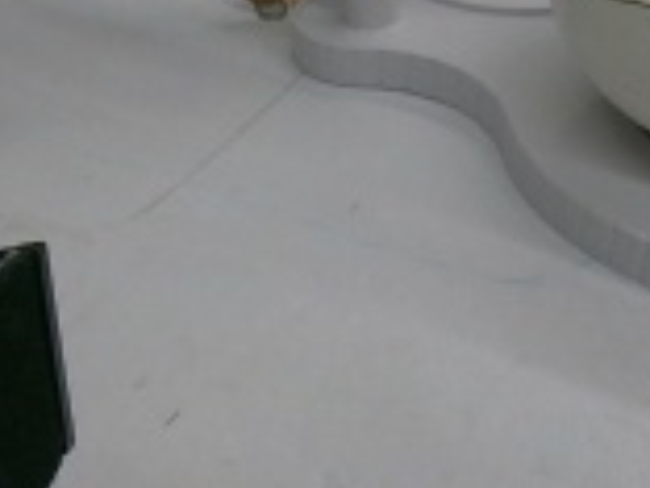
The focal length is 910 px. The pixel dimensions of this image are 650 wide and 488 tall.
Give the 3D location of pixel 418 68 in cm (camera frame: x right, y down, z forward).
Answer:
(3.3, -6.0, 31.2)

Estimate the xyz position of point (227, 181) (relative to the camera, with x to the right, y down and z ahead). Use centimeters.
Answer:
(-3.0, -2.0, 28.8)

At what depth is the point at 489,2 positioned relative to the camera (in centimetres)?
36.5

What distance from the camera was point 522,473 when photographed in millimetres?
198

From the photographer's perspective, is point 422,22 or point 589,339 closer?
point 589,339

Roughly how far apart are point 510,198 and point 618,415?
84mm

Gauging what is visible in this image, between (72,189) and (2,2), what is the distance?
149 mm

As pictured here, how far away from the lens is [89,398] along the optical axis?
8.87 inches

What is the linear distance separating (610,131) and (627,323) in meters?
0.07

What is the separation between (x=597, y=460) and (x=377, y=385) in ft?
0.18

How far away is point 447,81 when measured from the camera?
30.6 cm

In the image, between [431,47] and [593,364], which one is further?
[431,47]

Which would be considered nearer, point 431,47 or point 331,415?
point 331,415

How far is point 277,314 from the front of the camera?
0.792ft

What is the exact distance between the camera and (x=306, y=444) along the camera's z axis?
20.9 centimetres

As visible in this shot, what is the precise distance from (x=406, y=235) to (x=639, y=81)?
3.06 inches

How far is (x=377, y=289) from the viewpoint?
246 mm

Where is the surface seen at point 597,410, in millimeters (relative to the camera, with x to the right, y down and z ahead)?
(64, 39, 209)

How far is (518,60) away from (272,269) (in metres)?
0.12

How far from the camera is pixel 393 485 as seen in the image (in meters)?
0.20

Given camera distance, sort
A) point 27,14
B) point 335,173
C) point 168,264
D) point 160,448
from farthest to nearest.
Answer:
1. point 27,14
2. point 335,173
3. point 168,264
4. point 160,448

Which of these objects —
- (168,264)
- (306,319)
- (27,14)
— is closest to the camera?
(306,319)

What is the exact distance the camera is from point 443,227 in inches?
10.37
